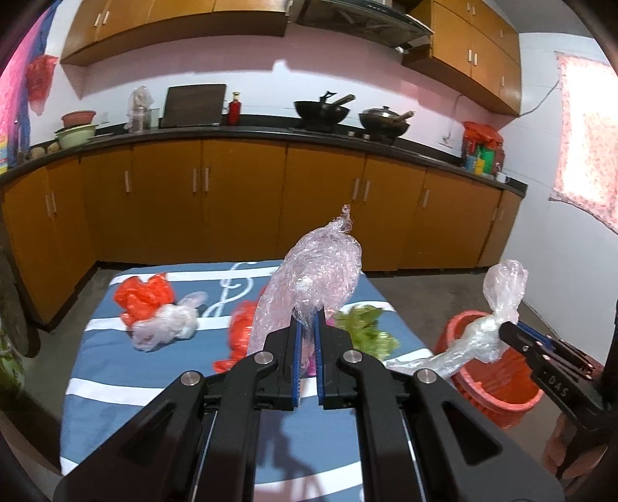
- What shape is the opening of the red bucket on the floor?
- Round
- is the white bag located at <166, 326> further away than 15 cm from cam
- Yes
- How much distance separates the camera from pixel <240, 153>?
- About 92.8 cm
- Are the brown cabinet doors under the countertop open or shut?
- The cabinet doors are shut.
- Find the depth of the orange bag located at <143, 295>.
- About 26.2 cm
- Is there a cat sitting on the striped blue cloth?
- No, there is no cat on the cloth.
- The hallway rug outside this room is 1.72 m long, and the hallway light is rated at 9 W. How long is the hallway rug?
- 1.72 m
